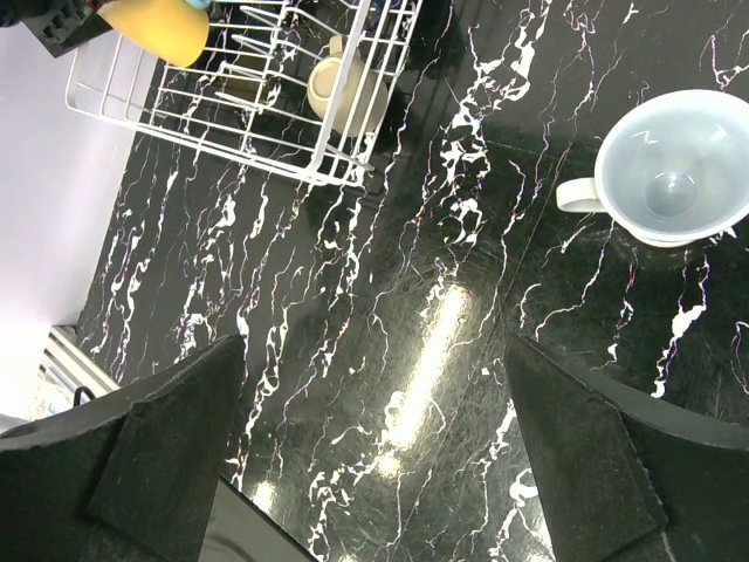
The along-axis distance from the fingertips to the pale mug near 670,180 works out to 18 centimetres.
To line the gripper up with the pale mug near 670,180, it needs to move 21 centimetres right.
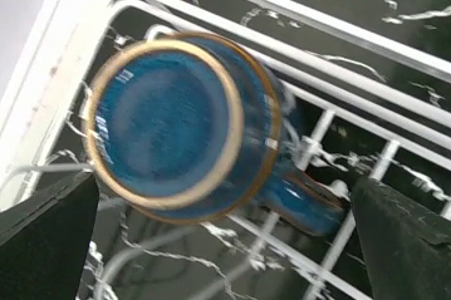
The along-axis distance from the fingertips to the rack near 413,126 works out to 6 centimetres.
To line the gripper up with the rack, it needs to move 8 centimetres right.
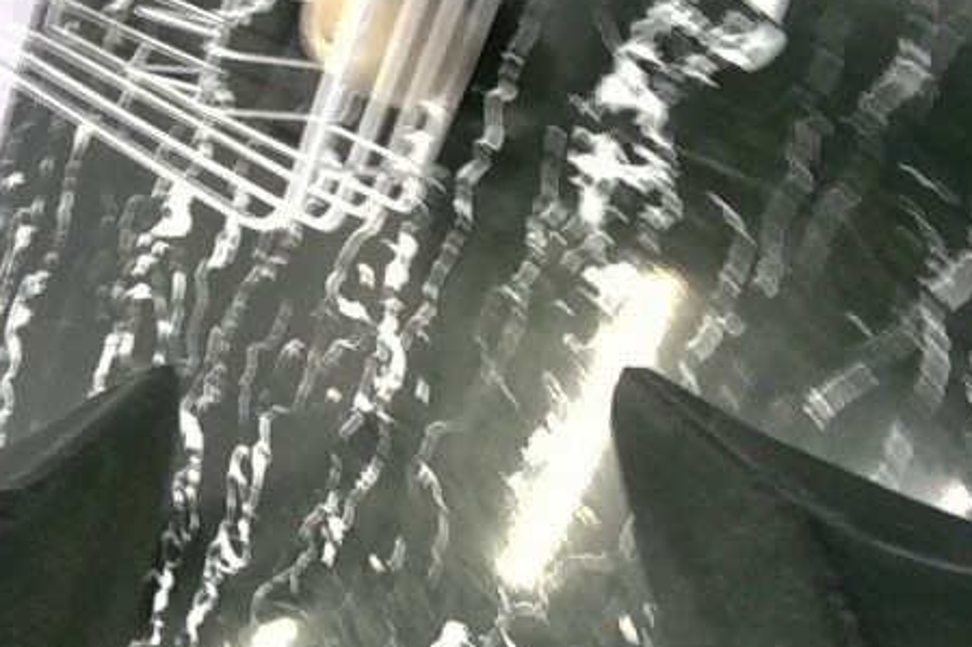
The along-axis distance from the fingertips to the rack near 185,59 works out to 38 centimetres.
To line the gripper up with the rack, it needs to move 14 centimetres left.
